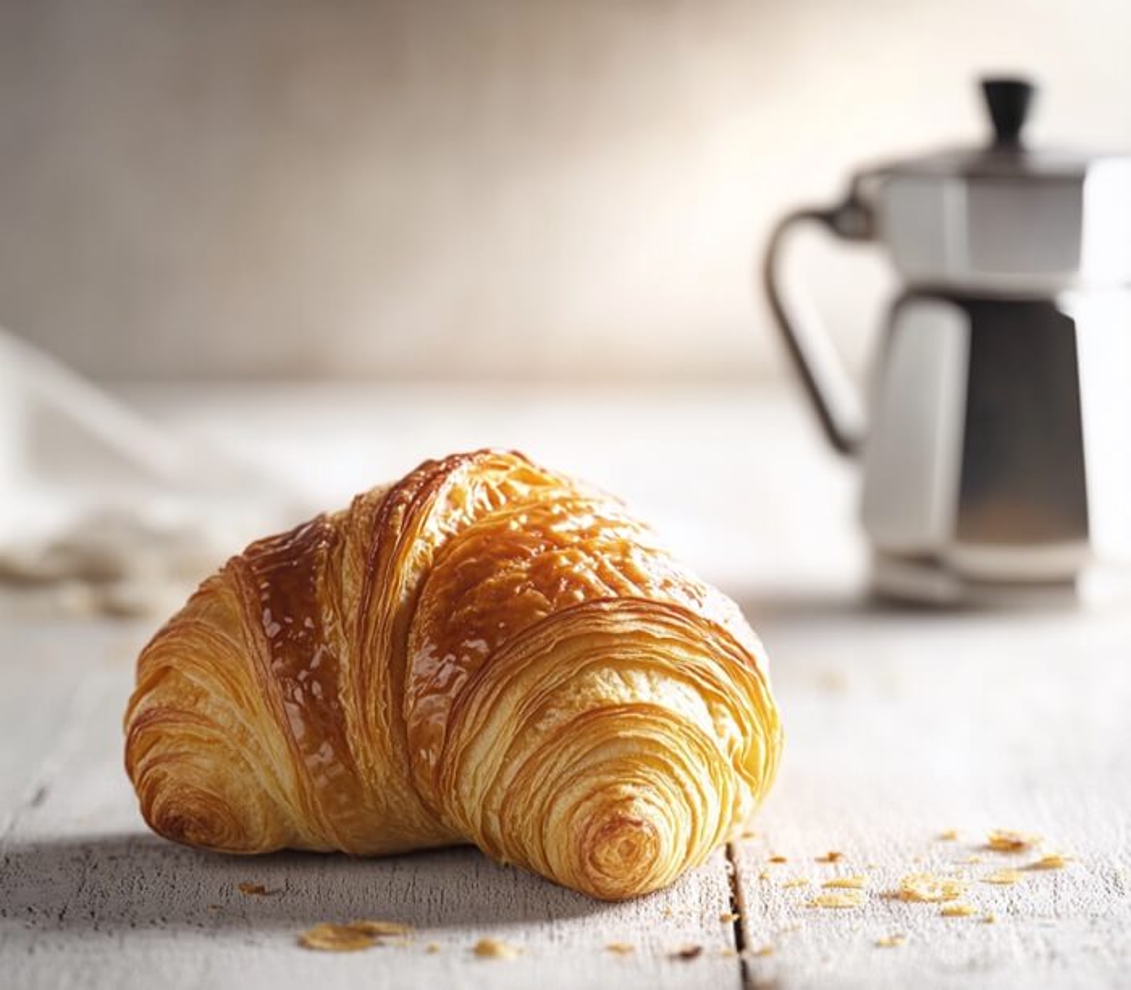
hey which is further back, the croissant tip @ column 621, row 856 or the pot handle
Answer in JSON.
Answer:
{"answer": "pot handle"}
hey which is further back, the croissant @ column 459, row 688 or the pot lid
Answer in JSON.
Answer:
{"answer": "pot lid"}
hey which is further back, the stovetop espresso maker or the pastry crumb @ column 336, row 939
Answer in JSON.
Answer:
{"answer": "stovetop espresso maker"}
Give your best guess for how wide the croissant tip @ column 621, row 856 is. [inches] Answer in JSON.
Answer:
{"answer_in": 0.7}
